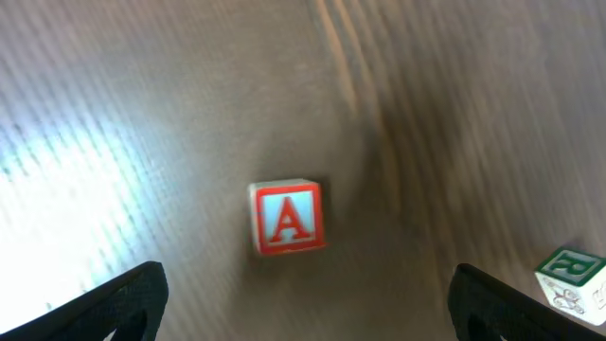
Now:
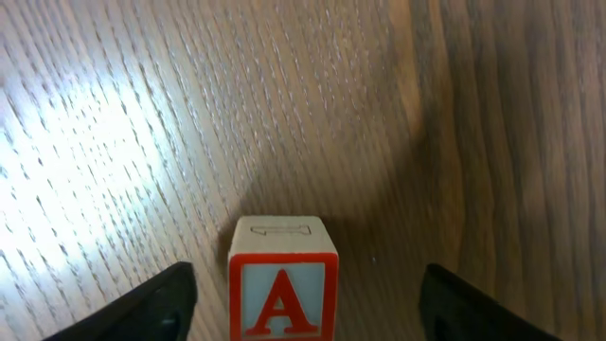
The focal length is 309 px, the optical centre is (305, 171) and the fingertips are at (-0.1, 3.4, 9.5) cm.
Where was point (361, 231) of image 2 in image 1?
[330, 186]
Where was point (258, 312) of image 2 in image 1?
[274, 226]
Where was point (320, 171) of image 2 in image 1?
[300, 148]
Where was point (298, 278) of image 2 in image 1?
[296, 202]
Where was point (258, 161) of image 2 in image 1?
[260, 144]
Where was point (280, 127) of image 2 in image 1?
[271, 121]
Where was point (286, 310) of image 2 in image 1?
[291, 223]
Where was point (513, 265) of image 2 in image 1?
[437, 202]
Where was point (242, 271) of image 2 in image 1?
[263, 200]
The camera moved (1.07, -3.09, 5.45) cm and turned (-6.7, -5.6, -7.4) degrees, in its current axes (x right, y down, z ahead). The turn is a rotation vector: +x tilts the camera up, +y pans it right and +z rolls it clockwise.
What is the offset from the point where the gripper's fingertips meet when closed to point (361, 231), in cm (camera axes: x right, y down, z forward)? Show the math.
Match in image 1: (330, 186)
Lens distortion: small
With the camera's turn undone = (330, 186) rotated by (6.7, 5.6, 7.4) degrees = (361, 155)
Disparity in y = 155 - 231 = -76 px
Pixels from centre = 155 - 171 = -16 px
Depth = (focal length · move down - pixels from centre · move ahead) / disparity = (309 · (-3.09) - (-16) · 5.45) / (-76) = (-954.81 - (-87.2)) / (-76) = -867.61 / (-76) = 11.4 cm
Right of the camera = (x - centre x) · depth / focal length = (361 - 305) · 11.4 / 309 = 2.1 cm
Down from the camera = (y - centre y) · depth / focal length = (231 - 171) · 11.4 / 309 = 2.2 cm
Offset = (right, down, depth) - fingertips = (2.1, 2.2, 11.4) - (-0.1, 3.4, 9.5) = (2.2, -1.2, 1.9) cm
Between the fingers? no
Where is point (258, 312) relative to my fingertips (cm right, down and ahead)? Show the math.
Match in image 1: (274, 226)
Lens distortion: small
With the camera's turn undone = (274, 226) rotated by (6.7, 5.6, 7.4) degrees = (300, 187)
Disparity in y = 187 - 312 = -125 px
Pixels from centre = 187 - 171 = 16 px
Depth = (focal length · move down - pixels from centre · move ahead) / disparity = (309 · (-3.09) - 16 · 5.45) / (-125) = (-954.81 - 87.2) / (-125) = -1042.01 / (-125) = 8.3 cm
Right of the camera = (x - centre x) · depth / focal length = (258 - 305) · 8.3 / 309 = -1.3 cm
Down from the camera = (y - centre y) · depth / focal length = (312 - 171) · 8.3 / 309 = 3.8 cm
Offset = (right, down, depth) - fingertips = (-1.3, 3.8, 8.3) - (-0.1, 3.4, 9.5) = (-1.2, 0.4, -1.2) cm
Between the fingers? yes
